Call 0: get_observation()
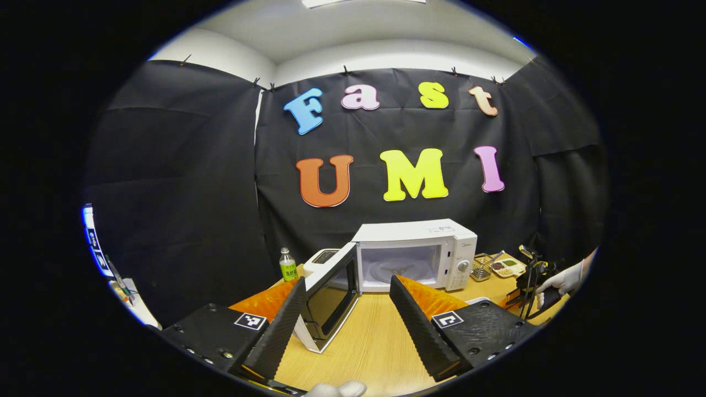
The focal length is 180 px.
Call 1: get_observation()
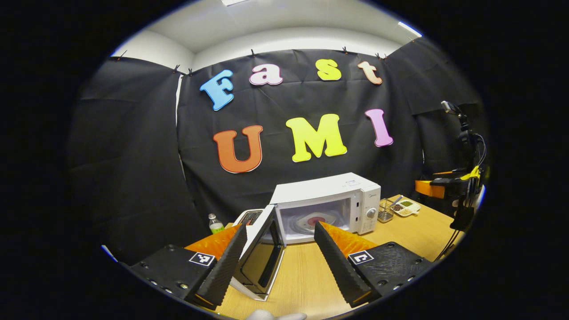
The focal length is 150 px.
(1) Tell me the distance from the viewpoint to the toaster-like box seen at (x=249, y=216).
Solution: About 52.4 centimetres
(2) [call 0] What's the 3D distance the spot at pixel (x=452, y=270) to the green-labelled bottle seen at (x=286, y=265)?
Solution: About 54.9 centimetres
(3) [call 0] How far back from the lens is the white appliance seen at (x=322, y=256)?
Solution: About 59.4 centimetres
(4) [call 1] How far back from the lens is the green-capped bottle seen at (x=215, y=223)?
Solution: About 46.8 centimetres
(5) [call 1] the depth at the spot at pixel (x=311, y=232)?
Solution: About 49.8 centimetres
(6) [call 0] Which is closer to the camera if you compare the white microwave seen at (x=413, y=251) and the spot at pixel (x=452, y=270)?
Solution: The spot at pixel (x=452, y=270)
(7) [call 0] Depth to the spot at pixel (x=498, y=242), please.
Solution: About 69.8 centimetres
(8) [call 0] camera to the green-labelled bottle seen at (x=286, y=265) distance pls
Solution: About 56.1 centimetres
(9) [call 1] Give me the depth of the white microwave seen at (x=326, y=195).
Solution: About 42.4 centimetres
